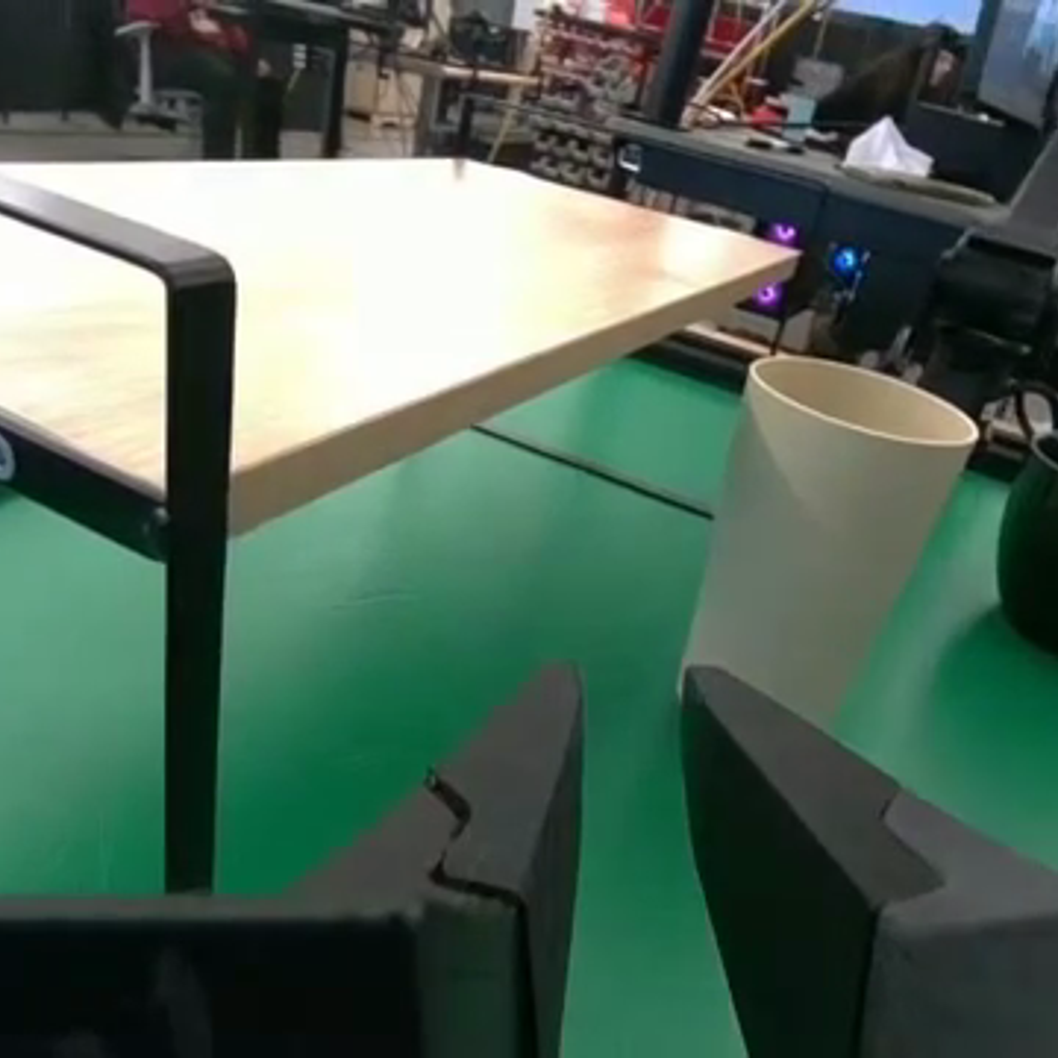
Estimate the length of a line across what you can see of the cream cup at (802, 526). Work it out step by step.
Real size: about 6.8 cm
Opposite edges: (723, 492), (911, 575)
Apparent size = sqrt((911 - 723)^2 + (575 - 492)^2) = 206 px
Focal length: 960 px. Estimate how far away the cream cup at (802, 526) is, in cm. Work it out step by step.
Depth = focal length * real size / apparent size = 960 * 6.8 / 206 = 31.7 cm
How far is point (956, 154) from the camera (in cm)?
107.7
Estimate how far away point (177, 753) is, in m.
0.150
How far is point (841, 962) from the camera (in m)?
0.064
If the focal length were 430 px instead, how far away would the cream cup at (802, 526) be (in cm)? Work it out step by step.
Depth = focal length * real size / apparent size = 430 * 6.8 / 206 = 14.2 cm
